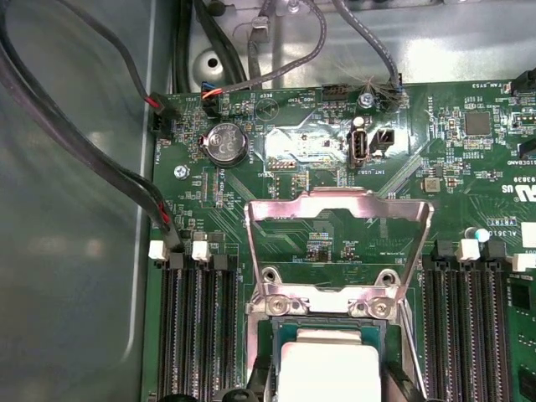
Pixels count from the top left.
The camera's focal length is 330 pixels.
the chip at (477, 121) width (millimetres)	12
